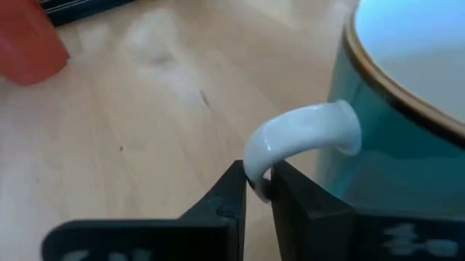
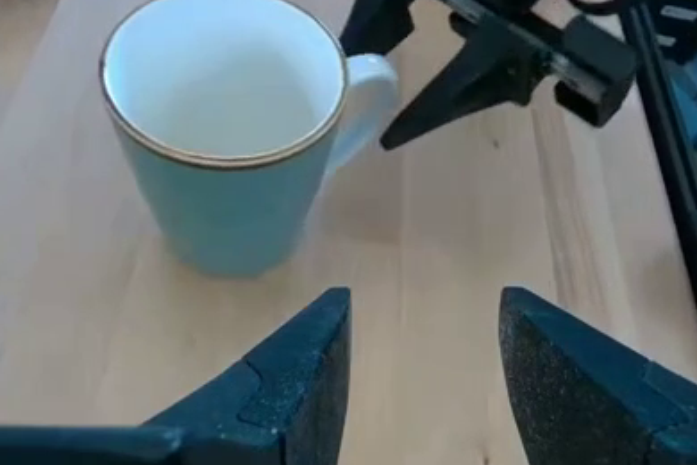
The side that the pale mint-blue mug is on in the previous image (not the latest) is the right.
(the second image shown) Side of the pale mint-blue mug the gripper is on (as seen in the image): right
